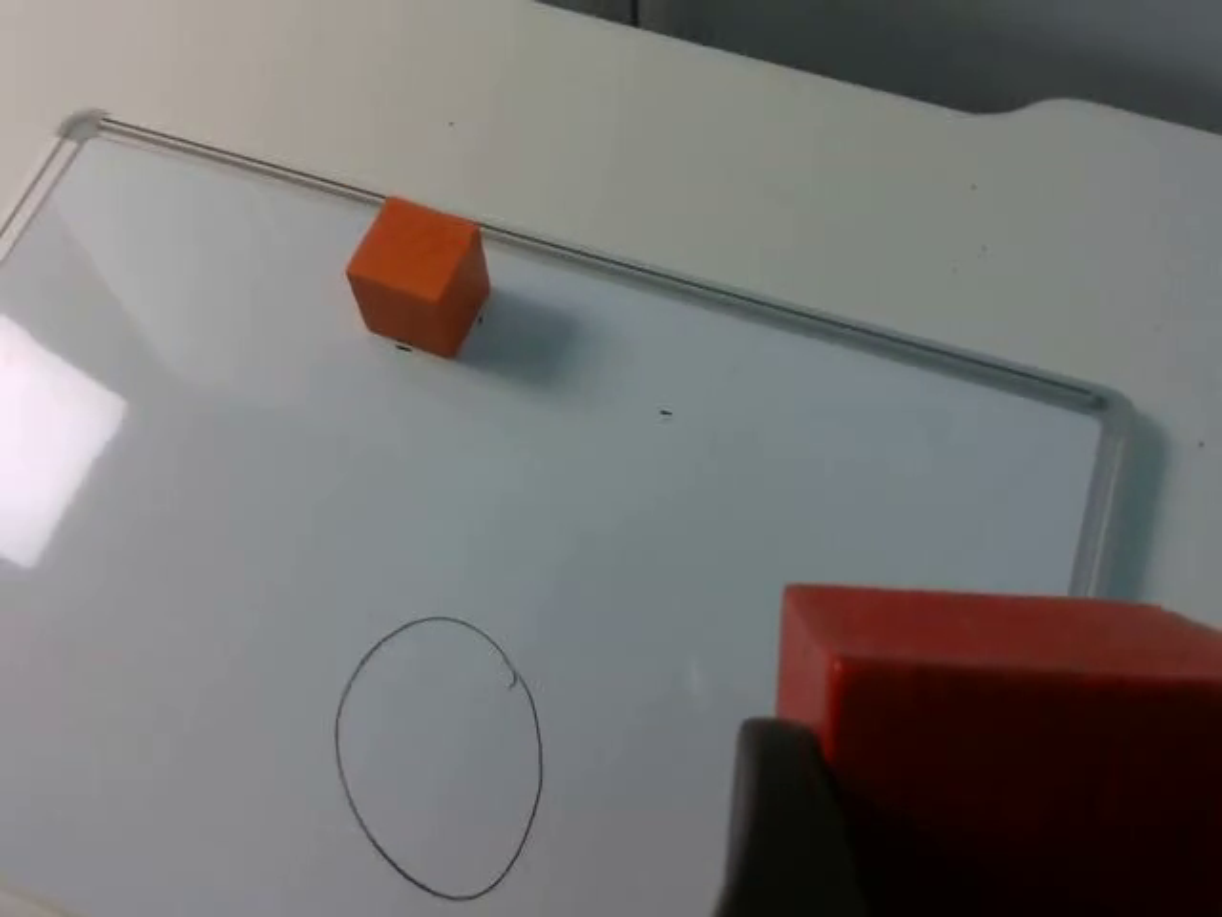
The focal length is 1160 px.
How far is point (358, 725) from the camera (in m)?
0.51
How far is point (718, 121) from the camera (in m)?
0.65
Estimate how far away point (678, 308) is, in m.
0.59
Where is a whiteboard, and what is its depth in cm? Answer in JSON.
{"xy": [249, 486], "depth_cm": 56.2}
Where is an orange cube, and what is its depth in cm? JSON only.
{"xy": [417, 268], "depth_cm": 54.7}
